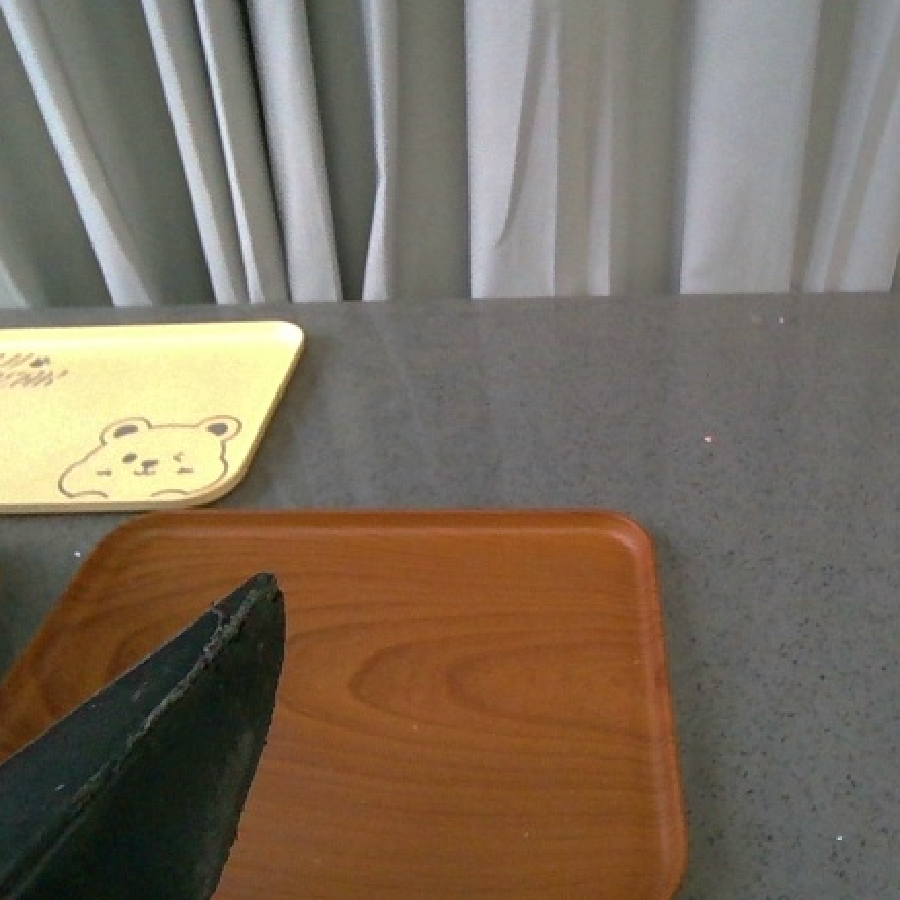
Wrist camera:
Prompt: How far is it, along the gripper's heading, from the fingertips to the plate at (469,744)? No need to be exact.
Response: 16cm.

Prompt: Does reaching the plate at (469,744) mean moving the hand left or right?
Response: Left.

Prompt: For alignment with the plate at (469,744), how much vertical motion in the tool frame does the gripper need? No need to be exact.
Response: 23cm down.

